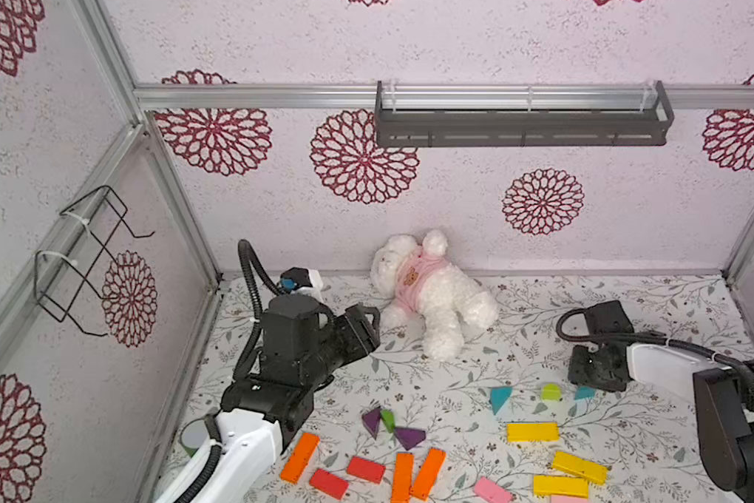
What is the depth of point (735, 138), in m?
1.03
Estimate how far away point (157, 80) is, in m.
0.93
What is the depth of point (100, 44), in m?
0.85
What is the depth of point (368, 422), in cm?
98.2
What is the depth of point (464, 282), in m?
1.09
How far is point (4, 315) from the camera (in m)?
0.68
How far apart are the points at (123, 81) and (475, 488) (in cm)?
88.7
